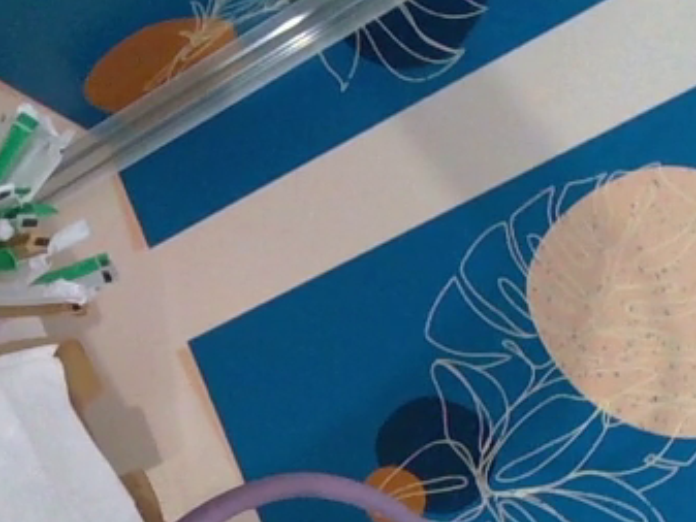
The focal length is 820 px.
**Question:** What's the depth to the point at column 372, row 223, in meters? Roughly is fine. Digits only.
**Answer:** 0.82

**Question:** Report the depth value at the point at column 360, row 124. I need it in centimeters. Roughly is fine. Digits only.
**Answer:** 84

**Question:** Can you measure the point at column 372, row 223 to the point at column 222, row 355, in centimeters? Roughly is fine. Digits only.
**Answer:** 20

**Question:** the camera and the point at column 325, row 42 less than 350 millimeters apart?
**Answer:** no

